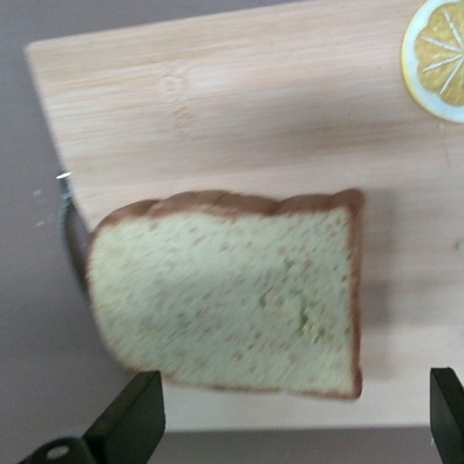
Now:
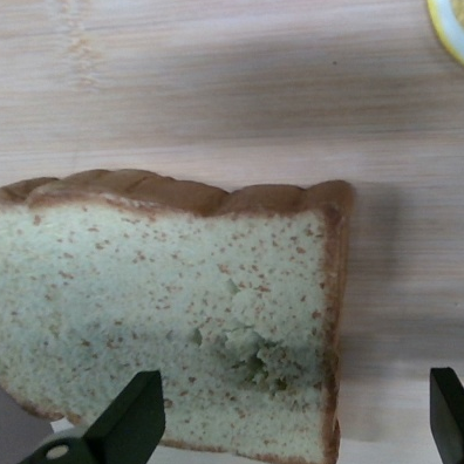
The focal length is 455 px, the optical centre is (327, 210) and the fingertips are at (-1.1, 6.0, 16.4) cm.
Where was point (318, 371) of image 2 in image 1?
[346, 320]
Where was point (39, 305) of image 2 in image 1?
[149, 288]
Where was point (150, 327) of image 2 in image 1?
[229, 297]
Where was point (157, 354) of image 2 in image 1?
[233, 318]
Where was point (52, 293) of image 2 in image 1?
[159, 278]
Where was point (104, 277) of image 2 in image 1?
[198, 263]
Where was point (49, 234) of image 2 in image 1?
[161, 236]
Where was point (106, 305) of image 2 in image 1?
[198, 284]
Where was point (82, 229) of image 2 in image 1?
[185, 230]
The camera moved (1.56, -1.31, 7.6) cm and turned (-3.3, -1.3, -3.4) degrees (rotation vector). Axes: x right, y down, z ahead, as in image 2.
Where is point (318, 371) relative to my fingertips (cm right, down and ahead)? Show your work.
Same point in image 1: (346, 320)
Lens distortion: small
Without the rotation = (346, 320) rotated by (3.3, 1.3, 3.4) degrees = (350, 294)
Parallax in y = 294 - 371 = -77 px
Pixels from centre = 294 - 210 = 84 px
Depth = (focal length * move down - pixels from centre * move ahead) / parallax = (455 * (-1.31) - 84 * 7.6) / (-77) = (-596.05 - 638.4) / (-77) = -1234.45 / (-77) = 16.0 cm
Right of the camera = (x - centre x) * depth / focal length = (318 - 327) * 16.0 / 455 = -0.3 cm
Down from the camera = (y - centre y) * depth / focal length = (371 - 210) * 16.0 / 455 = 5.7 cm
From the fingertips = (right, down, depth) - fingertips = (-0.3, 5.7, 16.0) - (-1.1, 6.0, 16.4) = (0.8, -0.3, -0.4) cm
Between the fingers? yes
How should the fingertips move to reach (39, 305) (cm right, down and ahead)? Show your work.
Same point in image 1: (149, 288)
Lens distortion: small
Without the rotation = (149, 288) rotated by (3.3, 1.3, 3.4) degrees = (159, 251)
Parallax in x = 159 - 39 = 120 px
Pixels from centre = 159 - 327 = -168 px
Depth = (focal length * move right - pixels from centre * move ahead) / parallax = (455 * 1.56 - (-168) * 7.6) / 120 = (709.8 - (-1276.8)) / 120 = 1986.6 / 120 = 16.6 cm
Right of the camera = (x - centre x) * depth / focal length = (39 - 327) * 16.6 / 455 = -10.5 cm
Down from the camera = (y - centre y) * depth / focal length = (305 - 210) * 16.6 / 455 = 3.5 cm
From the fingertips = (right, down, depth) - fingertips = (-10.5, 3.5, 16.6) - (-1.1, 6.0, 16.4) = (-9.4, -2.5, 0.2) cm
Between the fingers? no
